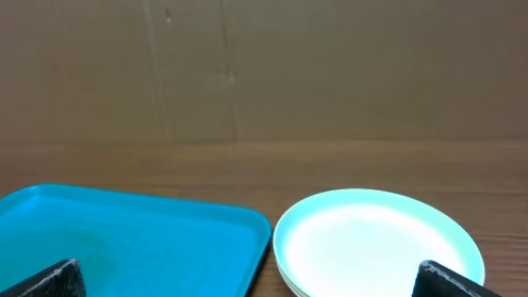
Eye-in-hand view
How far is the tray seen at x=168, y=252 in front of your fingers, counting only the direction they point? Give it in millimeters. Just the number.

230

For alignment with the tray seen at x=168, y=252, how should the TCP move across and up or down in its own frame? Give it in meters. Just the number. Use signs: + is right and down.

[-0.089, 0.190]

